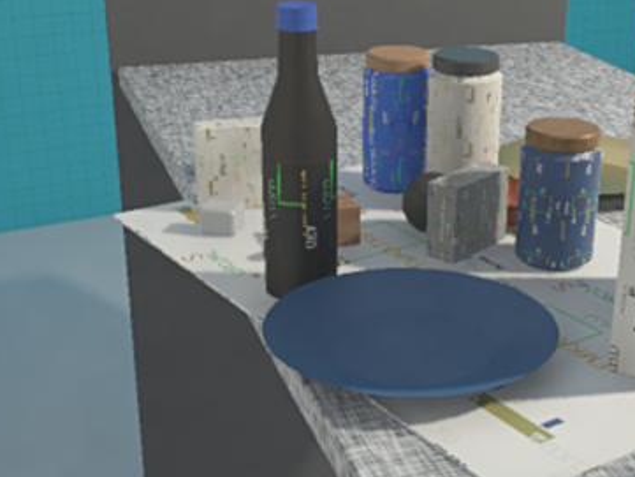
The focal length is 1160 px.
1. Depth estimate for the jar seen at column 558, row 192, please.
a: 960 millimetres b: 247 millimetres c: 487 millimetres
a
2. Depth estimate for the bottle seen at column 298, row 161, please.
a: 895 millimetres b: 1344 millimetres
a
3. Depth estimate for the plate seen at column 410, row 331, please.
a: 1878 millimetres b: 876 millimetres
b
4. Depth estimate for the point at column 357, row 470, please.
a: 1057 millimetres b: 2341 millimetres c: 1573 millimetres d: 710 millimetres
d
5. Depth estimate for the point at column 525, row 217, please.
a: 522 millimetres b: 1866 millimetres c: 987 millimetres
c
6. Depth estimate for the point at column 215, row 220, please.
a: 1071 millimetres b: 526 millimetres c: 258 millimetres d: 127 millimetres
a
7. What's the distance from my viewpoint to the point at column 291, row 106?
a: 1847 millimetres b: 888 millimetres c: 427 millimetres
b
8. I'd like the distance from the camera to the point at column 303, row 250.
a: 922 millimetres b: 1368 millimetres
a
